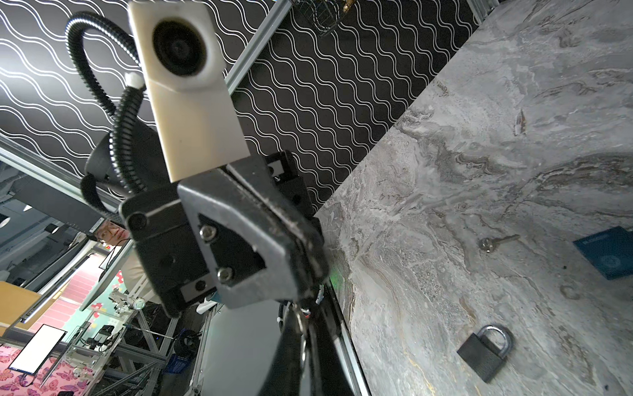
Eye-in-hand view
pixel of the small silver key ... (493, 242)
